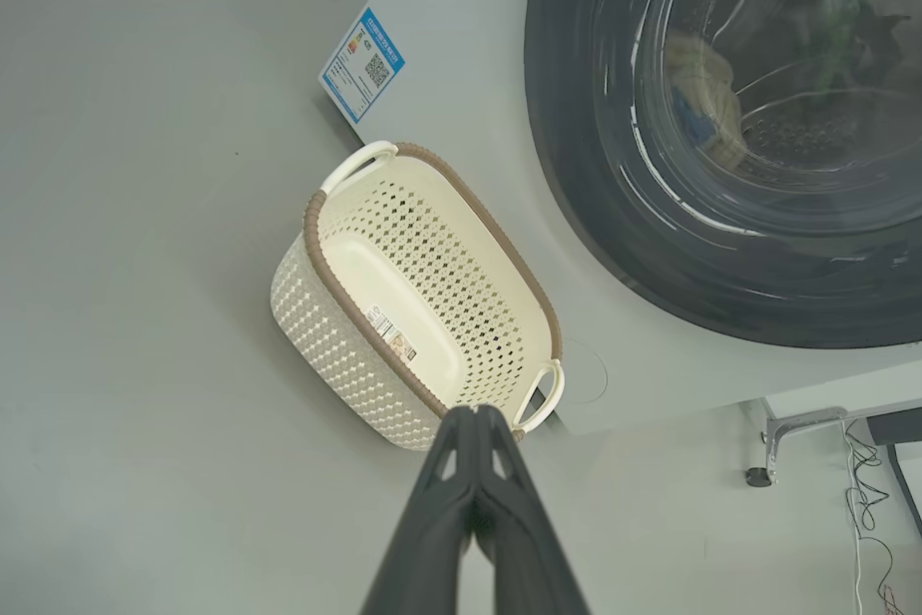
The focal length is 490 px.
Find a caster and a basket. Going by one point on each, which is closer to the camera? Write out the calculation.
Caster: at (755, 475), depth ≈ 117.0 cm
Basket: at (414, 312), depth ≈ 59.0 cm
Compare the depths: 59.0 < 117.0
Answer: basket
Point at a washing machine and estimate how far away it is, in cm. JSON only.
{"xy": [790, 181], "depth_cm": 41.6}
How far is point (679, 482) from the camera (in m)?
0.928
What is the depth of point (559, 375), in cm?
51.5
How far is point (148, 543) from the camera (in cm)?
35.1
